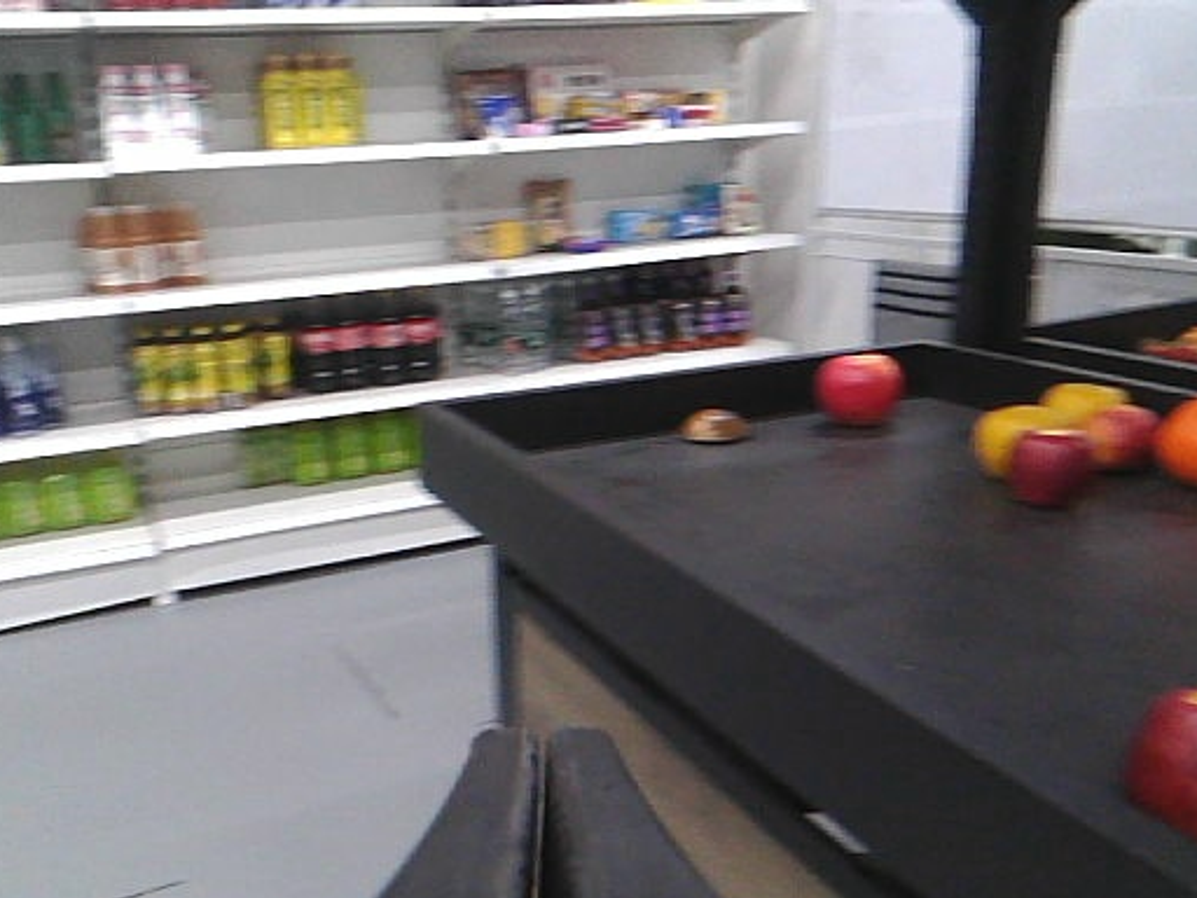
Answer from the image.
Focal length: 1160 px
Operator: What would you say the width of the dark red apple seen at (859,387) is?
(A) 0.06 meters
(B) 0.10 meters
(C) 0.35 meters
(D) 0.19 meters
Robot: (B) 0.10 meters
